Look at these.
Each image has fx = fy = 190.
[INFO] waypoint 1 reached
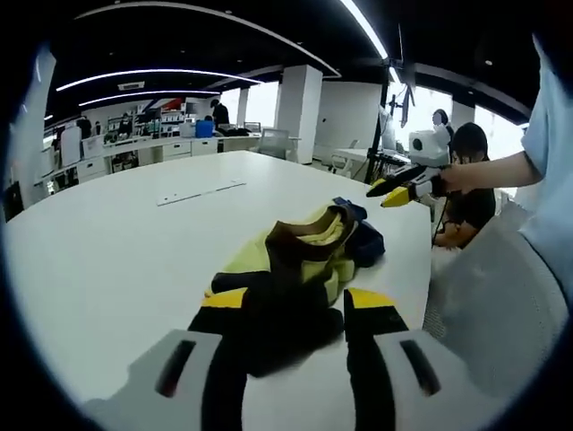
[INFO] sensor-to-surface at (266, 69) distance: 3985 mm.
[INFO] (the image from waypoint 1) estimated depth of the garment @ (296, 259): 192 mm.
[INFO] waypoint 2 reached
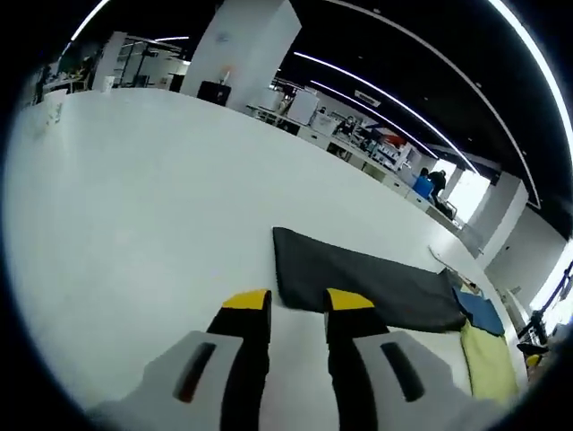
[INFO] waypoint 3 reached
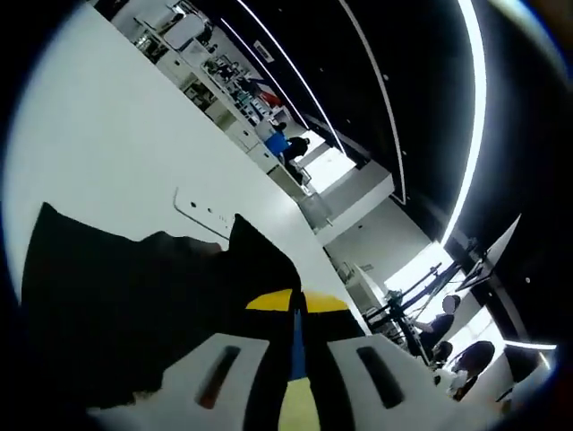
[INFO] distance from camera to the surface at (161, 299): 114 mm.
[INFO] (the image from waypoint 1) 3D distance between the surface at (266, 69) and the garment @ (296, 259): 5450 mm.
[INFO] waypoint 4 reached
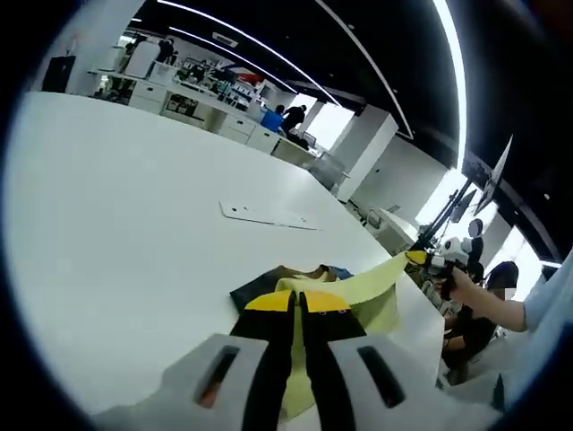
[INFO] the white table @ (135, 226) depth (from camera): 196 mm.
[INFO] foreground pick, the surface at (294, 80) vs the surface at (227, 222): The surface at (227, 222).
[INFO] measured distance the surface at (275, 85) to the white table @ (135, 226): 6927 mm.
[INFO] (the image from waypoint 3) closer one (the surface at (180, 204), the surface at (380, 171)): The surface at (180, 204).
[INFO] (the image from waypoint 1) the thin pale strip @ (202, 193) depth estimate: 497 mm.
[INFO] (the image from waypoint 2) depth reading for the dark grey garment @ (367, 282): 179 mm.
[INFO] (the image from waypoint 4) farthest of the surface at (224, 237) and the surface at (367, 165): The surface at (367, 165).
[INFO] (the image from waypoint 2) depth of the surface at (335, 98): 5069 mm.
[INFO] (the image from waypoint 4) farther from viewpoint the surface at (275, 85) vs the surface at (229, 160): The surface at (275, 85).
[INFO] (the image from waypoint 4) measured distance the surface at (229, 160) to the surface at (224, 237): 384 mm.
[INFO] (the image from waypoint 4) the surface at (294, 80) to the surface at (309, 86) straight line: 630 mm.
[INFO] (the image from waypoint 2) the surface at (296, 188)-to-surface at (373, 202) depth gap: 155 mm.
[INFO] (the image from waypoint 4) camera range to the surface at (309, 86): 5185 mm.
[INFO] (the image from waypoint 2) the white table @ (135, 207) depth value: 122 mm.
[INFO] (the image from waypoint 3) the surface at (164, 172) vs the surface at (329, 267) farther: The surface at (329, 267).
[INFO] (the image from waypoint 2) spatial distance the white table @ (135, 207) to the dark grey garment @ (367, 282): 237 mm.
